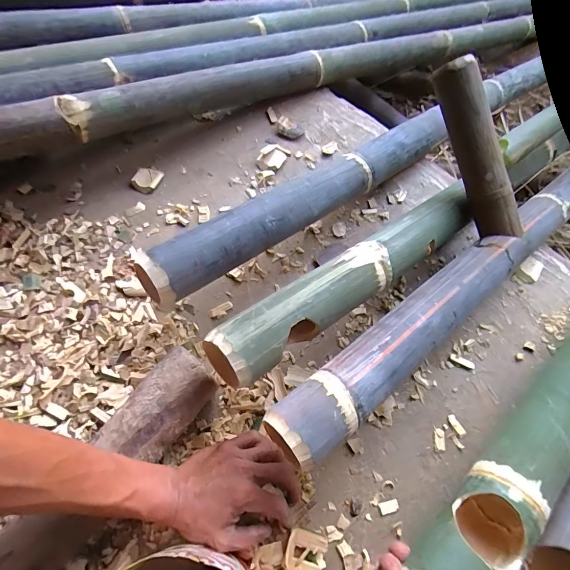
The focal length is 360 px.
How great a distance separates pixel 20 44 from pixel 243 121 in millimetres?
343

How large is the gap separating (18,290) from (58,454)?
0.309 m

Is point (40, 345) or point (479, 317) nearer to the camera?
point (40, 345)

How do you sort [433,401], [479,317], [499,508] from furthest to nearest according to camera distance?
[479,317] → [433,401] → [499,508]

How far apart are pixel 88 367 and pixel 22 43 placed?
489mm

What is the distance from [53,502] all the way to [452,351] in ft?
1.502

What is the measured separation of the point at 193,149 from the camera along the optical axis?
625 mm

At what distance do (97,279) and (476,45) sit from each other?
1.005 meters

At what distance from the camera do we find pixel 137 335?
0.469 meters

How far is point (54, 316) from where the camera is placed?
47.1 cm

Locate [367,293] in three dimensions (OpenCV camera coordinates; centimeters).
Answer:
(9.5, 1.0, 41.3)

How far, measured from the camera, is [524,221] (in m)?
0.512

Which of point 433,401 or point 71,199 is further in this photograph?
point 71,199

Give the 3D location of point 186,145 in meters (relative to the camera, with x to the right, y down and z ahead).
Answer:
(-0.171, -0.241, 0.626)

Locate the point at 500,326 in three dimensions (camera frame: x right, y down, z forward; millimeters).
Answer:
(302, 58, 507)

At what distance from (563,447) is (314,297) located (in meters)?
0.270

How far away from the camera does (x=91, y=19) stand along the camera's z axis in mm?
595

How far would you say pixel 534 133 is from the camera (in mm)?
513

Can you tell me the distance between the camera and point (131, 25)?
0.621 m

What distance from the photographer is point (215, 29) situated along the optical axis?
64.4cm

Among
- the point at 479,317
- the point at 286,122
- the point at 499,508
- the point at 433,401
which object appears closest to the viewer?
the point at 499,508

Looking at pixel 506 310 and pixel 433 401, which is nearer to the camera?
pixel 433 401

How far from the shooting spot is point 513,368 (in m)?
0.482
